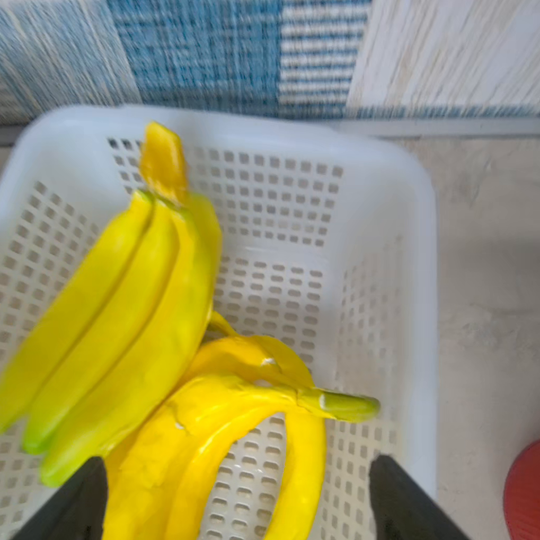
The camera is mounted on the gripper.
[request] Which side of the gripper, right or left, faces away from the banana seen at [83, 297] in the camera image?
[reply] Right.
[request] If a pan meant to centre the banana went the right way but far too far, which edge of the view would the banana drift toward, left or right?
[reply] Right.
